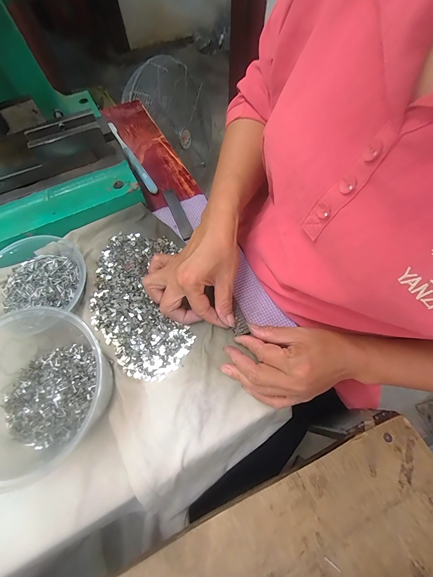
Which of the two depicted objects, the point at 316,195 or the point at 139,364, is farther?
the point at 139,364

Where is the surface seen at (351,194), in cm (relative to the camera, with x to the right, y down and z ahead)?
(9.4, -6.5, 17.5)

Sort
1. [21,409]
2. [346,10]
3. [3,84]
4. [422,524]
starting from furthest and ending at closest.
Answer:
[3,84] → [21,409] → [422,524] → [346,10]

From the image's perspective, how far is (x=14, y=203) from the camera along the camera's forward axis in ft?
1.056

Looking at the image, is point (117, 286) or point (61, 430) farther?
point (117, 286)

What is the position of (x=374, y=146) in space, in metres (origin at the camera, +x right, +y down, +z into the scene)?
(0.098, -0.088, 0.156)

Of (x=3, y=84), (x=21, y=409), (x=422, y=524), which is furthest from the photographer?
(x=3, y=84)

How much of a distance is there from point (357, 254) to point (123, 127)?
50.2 cm

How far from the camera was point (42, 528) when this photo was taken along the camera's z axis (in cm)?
22.9

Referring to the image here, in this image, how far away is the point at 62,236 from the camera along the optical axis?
0.341 meters

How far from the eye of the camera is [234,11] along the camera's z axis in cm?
114.7

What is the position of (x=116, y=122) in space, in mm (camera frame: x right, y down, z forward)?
(-193, -323, 491)

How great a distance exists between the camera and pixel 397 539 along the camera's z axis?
0.668 feet

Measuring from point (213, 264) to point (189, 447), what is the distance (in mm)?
188

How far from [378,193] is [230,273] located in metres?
0.150

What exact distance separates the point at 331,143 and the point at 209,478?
0.349 meters

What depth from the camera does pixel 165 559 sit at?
0.199m

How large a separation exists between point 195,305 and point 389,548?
257 millimetres

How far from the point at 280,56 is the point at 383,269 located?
224 mm

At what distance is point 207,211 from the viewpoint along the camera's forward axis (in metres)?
0.286

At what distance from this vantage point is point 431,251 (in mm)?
146

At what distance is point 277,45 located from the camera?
237 mm

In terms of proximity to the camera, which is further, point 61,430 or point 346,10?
point 61,430
